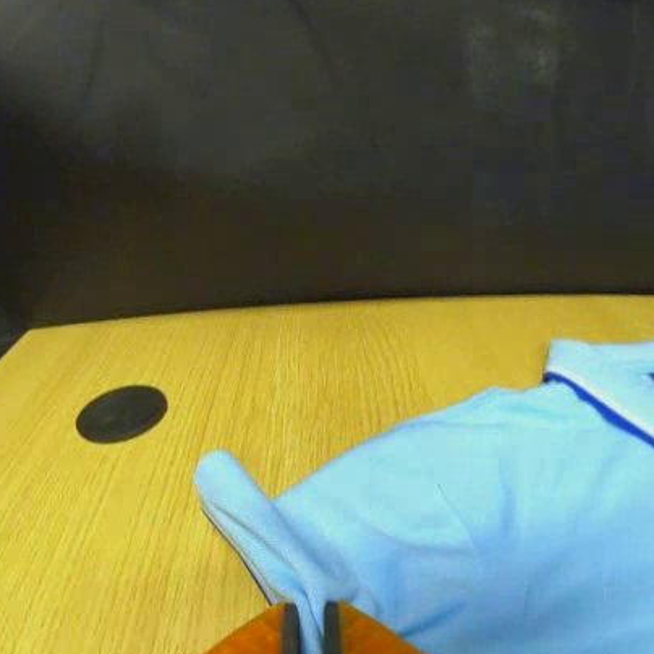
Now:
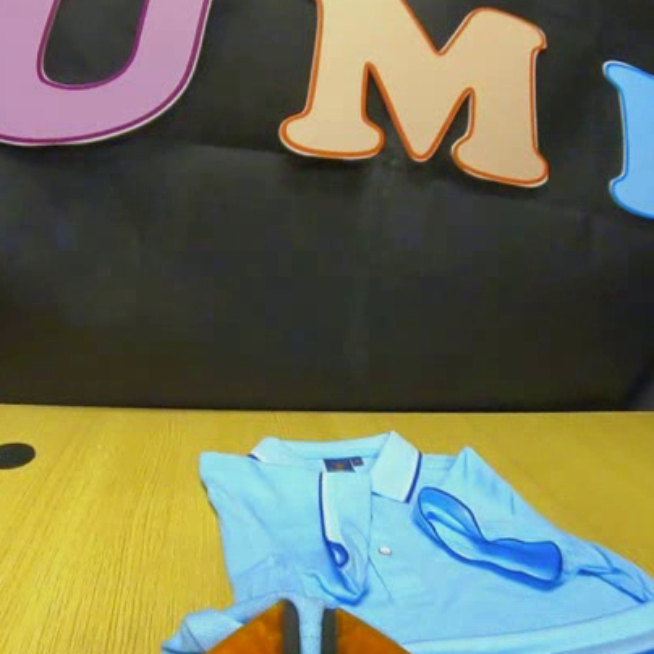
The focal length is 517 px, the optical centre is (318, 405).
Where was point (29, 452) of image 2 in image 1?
[157, 401]
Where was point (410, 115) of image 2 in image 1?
out of view
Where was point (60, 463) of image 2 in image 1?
[212, 413]
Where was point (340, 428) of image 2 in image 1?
[630, 321]
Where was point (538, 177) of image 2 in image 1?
out of view
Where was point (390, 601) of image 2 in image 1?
out of view
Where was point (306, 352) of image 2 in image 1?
[580, 214]
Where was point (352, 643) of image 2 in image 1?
on the gripper
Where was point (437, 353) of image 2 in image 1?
out of view
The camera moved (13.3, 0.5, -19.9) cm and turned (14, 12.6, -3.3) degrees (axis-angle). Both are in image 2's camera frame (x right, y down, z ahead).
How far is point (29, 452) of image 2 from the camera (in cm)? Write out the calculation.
Match in image 1: (157, 401)
Lens distortion: too large to triangulate
Depth ~ 45.7 cm
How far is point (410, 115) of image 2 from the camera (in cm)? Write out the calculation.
Match in image 1: out of view, so can't triangulate
Depth ~ 48.4 cm
